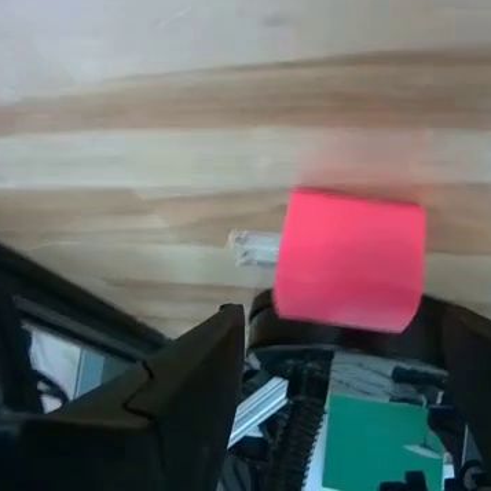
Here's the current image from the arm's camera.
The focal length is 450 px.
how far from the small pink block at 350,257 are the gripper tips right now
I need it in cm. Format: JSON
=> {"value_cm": 2.3}
